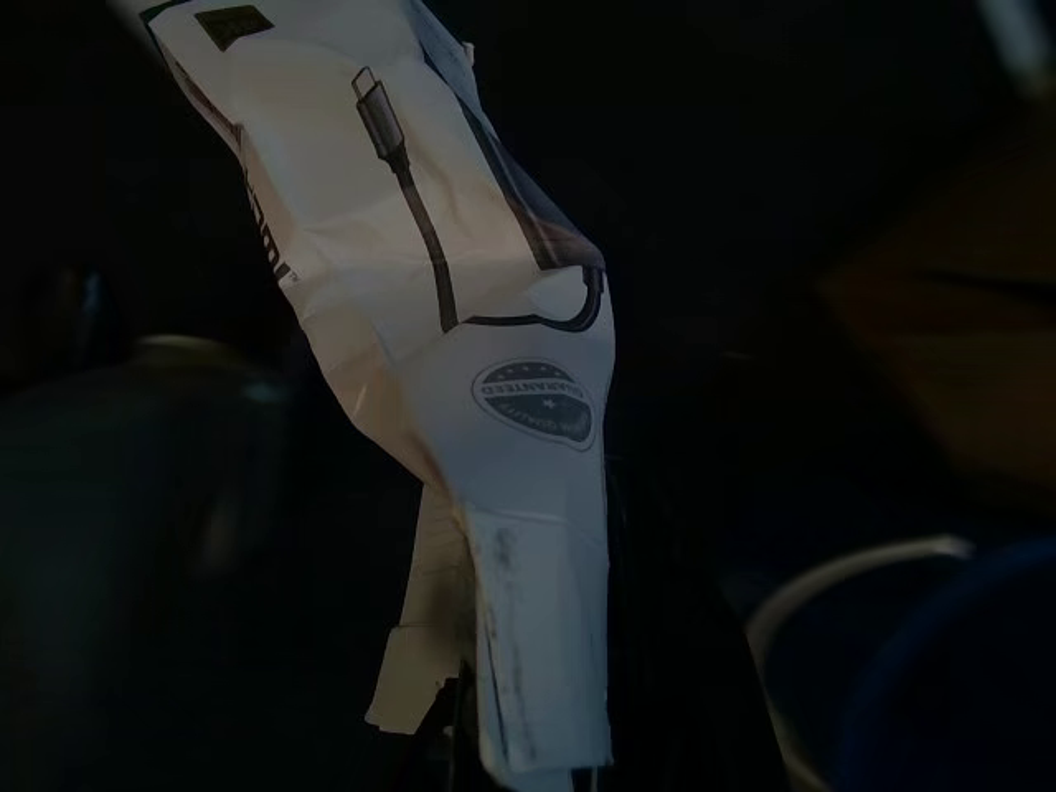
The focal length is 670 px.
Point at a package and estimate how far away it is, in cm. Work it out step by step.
Location: (446, 292)
Edges: (338, 397), (602, 269)
Size in pixels = √((602 − 338)² + (397 − 269)²) = 293 px
True size ≈ 4.7 cm
Depth = focal length × true size ÷ size in pixels = 670 × 4.7 ÷ 293 = 10.7 cm
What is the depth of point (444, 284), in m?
0.11
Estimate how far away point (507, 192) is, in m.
0.11
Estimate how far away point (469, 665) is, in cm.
6.2
